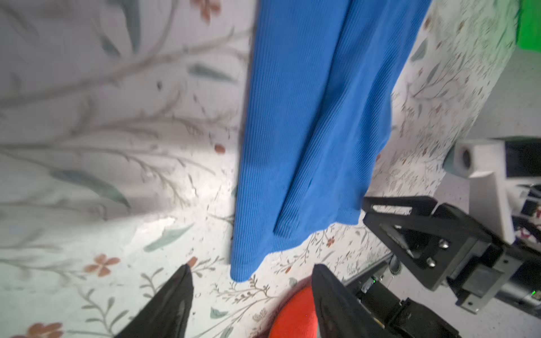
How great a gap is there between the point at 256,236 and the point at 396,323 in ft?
1.331

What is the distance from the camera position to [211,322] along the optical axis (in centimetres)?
18.4

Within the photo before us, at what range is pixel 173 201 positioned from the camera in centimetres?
11.6

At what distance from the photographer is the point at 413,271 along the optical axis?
19.1cm

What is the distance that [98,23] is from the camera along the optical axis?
73mm

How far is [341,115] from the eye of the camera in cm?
15.0

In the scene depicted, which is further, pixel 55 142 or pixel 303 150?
pixel 303 150

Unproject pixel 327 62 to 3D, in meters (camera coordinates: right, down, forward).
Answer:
(0.050, -0.068, 0.131)

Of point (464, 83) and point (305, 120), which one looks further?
point (464, 83)

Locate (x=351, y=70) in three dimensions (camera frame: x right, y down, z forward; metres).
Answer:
(0.069, -0.066, 0.136)

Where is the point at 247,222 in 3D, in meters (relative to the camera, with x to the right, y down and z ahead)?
(-0.006, 0.039, 0.144)

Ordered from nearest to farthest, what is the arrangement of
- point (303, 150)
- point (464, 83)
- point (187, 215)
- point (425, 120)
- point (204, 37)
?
point (204, 37), point (187, 215), point (303, 150), point (425, 120), point (464, 83)

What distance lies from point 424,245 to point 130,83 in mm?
299

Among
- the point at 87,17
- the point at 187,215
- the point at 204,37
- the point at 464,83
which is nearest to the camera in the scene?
the point at 87,17

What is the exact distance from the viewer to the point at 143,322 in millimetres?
59

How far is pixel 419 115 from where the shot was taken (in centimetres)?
27.0

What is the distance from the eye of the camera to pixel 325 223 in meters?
0.217

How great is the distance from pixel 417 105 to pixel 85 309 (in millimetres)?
384

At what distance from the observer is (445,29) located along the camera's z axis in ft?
0.718

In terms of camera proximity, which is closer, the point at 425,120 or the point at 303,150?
the point at 303,150

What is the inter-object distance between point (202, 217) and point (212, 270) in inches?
2.12

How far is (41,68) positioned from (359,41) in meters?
0.172

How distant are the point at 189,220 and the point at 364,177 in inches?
7.42
